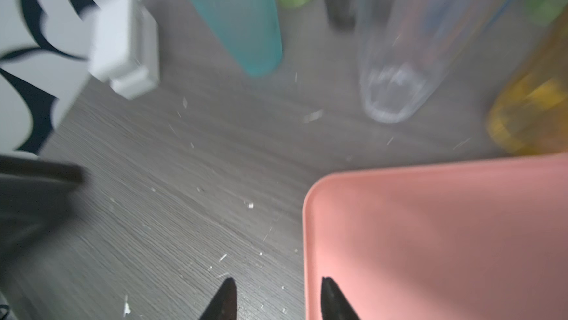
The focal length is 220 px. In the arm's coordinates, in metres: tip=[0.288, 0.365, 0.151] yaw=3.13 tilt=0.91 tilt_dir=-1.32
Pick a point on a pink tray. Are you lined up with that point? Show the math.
Pink tray: at (460, 253)
Where the gripper would land, going straight down: (319, 273)
Offset right in the picture ≈ 0.115 m
Offset up in the picture ≈ 0.013 m
Picture right, in the arm's axes = (cos(yaw), sin(yaw)) = (cos(3.13), sin(3.13)) = (-1.000, 0.012)
Picture up, in the arm's axes = (-sin(yaw), cos(yaw)) = (-0.012, -1.000)
Move = offset right * picture right + offset up * picture up = 0.115 * (-1.000, 0.012) + 0.013 * (-0.012, -1.000) = (-0.115, -0.012) m
Goal = tip + move = (0.288, 0.365) + (-0.115, -0.012) = (0.173, 0.353) m
Length of the move = sqrt((-0.115)^2 + (-0.012)^2) = 0.116 m
Lined up (within 0.02 m)? 0.116 >= 0.02, so no
